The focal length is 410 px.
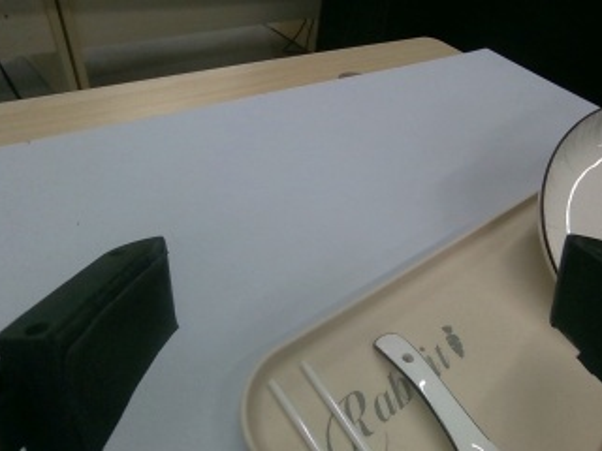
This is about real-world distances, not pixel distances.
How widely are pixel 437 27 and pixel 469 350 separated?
1.259m

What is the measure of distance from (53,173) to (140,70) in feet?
5.507

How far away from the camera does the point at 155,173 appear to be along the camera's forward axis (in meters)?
0.301

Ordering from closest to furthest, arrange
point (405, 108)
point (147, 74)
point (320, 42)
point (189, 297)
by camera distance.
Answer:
point (189, 297)
point (405, 108)
point (320, 42)
point (147, 74)

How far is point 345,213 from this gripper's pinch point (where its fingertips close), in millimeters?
189

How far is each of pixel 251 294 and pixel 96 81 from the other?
172.7cm

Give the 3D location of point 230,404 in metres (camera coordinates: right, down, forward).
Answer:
(-0.033, 0.085, 0.195)

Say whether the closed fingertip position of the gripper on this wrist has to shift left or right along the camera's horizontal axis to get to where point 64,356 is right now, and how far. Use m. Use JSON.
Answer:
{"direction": "left", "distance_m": 0.051}

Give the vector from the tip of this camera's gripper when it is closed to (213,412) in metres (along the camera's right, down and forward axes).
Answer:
(-0.056, 0.080, 0.079)

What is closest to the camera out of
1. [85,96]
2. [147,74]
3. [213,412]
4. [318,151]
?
[213,412]

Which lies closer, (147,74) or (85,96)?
(85,96)

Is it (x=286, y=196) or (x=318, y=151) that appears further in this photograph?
(x=318, y=151)

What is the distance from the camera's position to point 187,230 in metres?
0.268

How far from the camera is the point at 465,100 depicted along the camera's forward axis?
1.520 ft

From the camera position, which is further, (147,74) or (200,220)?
(147,74)

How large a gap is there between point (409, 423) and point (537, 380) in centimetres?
8.4

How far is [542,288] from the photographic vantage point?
0.269 m

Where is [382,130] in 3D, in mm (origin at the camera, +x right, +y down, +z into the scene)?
(79, -92, 390)

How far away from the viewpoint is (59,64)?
1.357 meters

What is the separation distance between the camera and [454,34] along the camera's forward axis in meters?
1.185

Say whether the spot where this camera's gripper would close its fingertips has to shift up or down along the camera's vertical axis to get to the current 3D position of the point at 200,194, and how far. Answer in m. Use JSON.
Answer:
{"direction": "up", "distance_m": 0.029}

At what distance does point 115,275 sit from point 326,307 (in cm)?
17.3

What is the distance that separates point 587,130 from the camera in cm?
27.0

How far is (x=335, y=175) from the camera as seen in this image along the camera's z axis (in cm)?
33.0

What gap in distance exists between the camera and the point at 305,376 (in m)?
0.204

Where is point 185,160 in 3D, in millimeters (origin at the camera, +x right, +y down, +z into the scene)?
(-88, -50, 316)

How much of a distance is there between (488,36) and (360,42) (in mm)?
492
